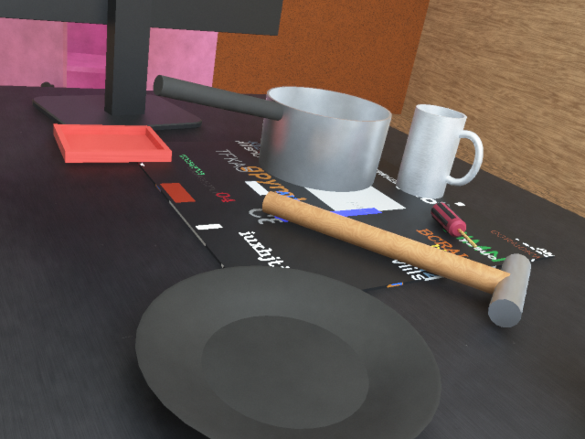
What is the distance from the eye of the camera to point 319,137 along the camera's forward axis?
0.694m

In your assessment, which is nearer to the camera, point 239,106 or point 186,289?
point 186,289

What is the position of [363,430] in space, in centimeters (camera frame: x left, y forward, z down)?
(-4.2, 33.8, 12.6)

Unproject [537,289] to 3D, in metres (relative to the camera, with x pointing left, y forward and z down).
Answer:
(-0.249, 0.579, 0.071)

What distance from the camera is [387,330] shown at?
428mm

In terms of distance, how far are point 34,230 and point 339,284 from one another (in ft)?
0.924

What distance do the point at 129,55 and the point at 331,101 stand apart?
0.303m

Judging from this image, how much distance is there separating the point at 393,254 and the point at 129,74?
0.501 meters

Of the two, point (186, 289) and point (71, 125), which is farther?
point (71, 125)

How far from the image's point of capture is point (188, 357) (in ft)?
1.230

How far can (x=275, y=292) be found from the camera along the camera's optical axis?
0.457 metres

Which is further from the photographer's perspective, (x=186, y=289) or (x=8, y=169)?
(x=8, y=169)

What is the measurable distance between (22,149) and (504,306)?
0.572 metres

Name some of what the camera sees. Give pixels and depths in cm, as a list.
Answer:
- plate [285, 358]: 39.7 cm
- screwdriver [450, 221]: 65.3 cm
- pot [303, 134]: 69.8 cm
- hammer [417, 255]: 55.5 cm

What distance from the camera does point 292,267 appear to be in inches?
20.73

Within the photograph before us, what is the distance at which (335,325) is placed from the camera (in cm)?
44.0

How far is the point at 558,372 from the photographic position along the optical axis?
451 millimetres

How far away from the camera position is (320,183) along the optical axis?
2.360ft
